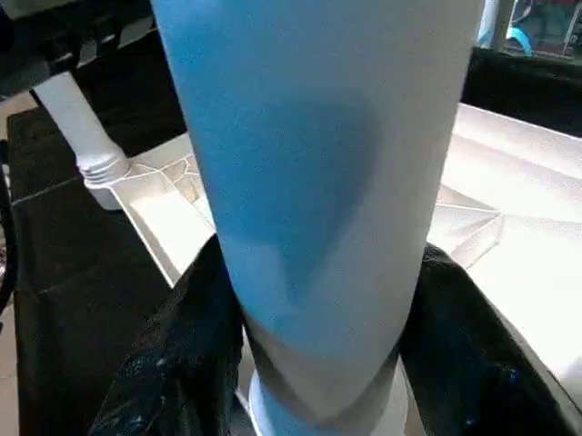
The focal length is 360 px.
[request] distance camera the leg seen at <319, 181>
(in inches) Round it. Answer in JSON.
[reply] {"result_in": 2}
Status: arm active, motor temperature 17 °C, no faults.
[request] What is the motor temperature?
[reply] 17 °C
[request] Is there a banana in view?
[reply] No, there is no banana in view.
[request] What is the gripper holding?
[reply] A white cylindrical tube
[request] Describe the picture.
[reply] A close-up shows a thick white tube between two black gripper fingers, with white plastic parts and a black surface behind it.
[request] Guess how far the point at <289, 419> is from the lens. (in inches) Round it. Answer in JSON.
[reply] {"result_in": 4}
